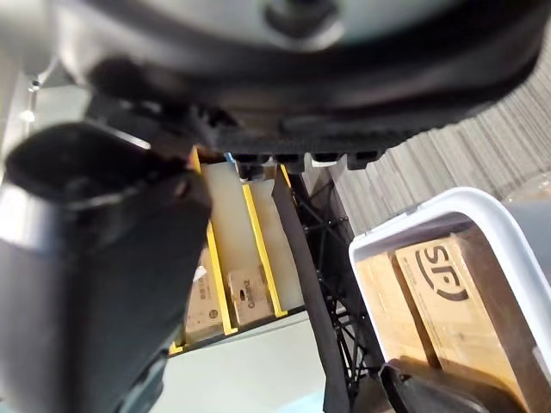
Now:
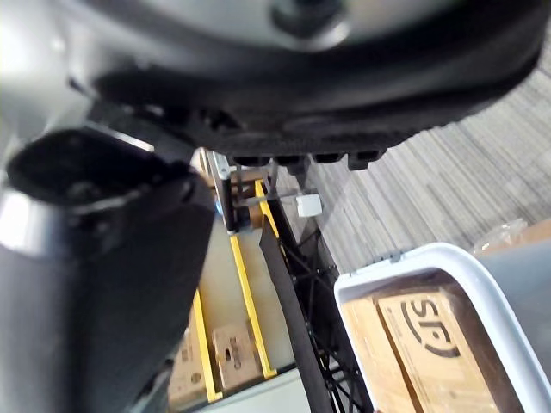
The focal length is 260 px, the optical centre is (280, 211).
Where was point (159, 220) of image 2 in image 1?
on the gripper
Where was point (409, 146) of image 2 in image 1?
hidden
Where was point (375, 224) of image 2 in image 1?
[395, 176]
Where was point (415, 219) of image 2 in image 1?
[439, 170]
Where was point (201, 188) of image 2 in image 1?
on the gripper
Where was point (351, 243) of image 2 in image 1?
[367, 195]
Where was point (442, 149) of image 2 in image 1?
hidden
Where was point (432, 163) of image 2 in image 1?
hidden
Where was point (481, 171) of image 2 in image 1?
[524, 115]
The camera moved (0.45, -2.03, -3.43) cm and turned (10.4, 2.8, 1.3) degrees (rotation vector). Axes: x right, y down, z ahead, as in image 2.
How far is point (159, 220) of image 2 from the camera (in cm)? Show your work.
Same point in image 1: it moves with the camera, so can't triangulate
Depth by eye ≈ 5.3 cm
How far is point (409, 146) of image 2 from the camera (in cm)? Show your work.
Same point in image 1: hidden, so can't triangulate
Depth by eye ≈ 103.7 cm
